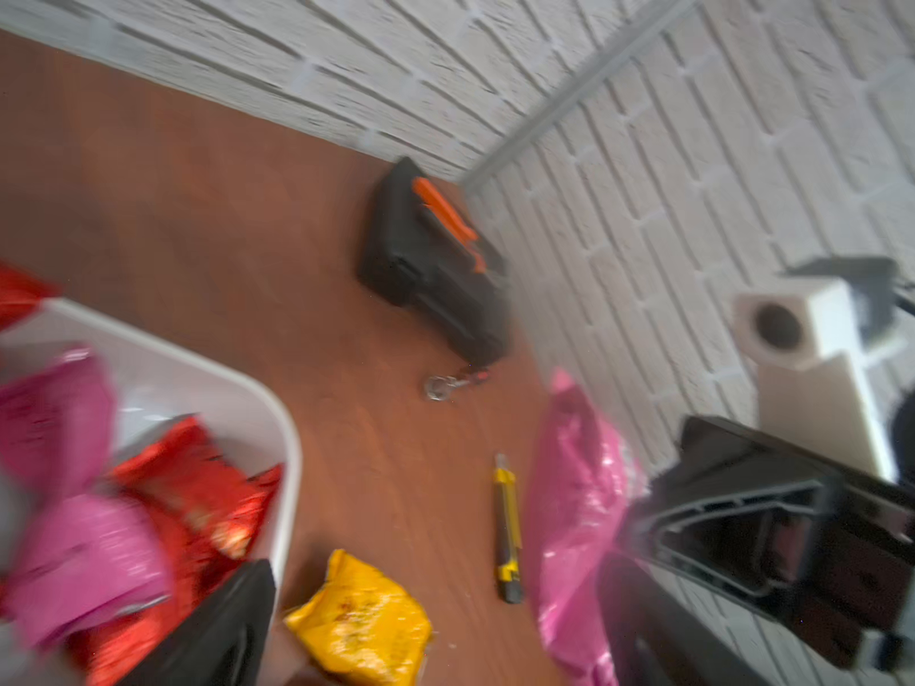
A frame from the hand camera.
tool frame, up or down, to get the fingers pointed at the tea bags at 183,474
Down.
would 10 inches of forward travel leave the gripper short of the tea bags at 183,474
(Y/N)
N.
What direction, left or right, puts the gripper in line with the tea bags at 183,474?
Left.
